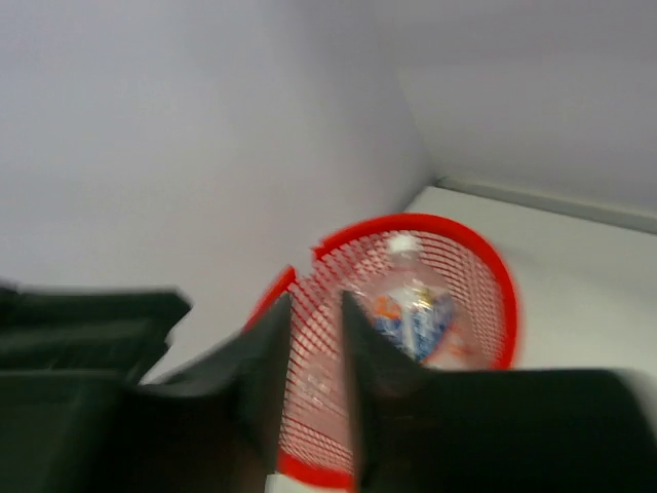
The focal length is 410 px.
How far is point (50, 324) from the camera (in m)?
0.17
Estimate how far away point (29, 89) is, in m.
0.40
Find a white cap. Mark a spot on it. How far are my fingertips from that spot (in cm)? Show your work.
Where the fingertips would meet: at (316, 302), depth ≈ 14.9 cm
White cap: at (404, 241), depth ≈ 38.6 cm
Ahead = object depth - fingertip depth = 38.6 - 14.9 = 23.7 cm
Right of the fingertips ≈ 7.6 cm
Down from the fingertips ≈ -2.6 cm
Distance = √(ahead² + right² + down²) = √(23.7² + 7.6² + (-2.6)²) = 25.0 cm
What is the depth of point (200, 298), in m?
0.57
